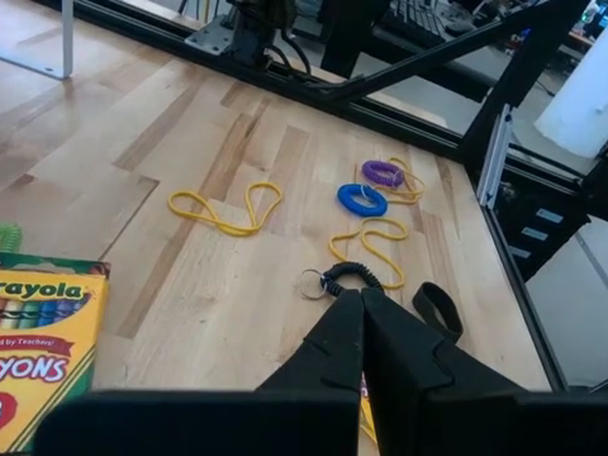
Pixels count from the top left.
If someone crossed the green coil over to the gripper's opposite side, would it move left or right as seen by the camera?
Right.
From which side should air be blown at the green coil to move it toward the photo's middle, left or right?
Left.
